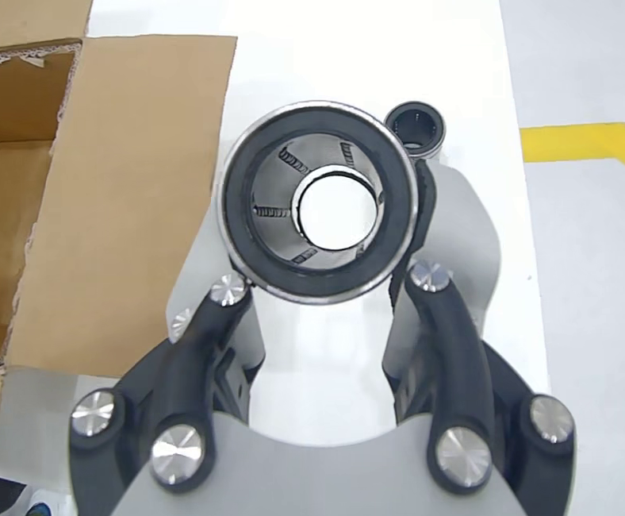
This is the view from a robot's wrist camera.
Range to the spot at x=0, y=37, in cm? 28.1 cm
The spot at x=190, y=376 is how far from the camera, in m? 0.076 m
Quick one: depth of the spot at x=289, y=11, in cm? 42.3 cm
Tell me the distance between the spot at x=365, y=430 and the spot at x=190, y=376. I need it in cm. 30.3 cm
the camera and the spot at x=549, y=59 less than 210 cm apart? yes
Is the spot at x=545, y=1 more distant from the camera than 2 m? no
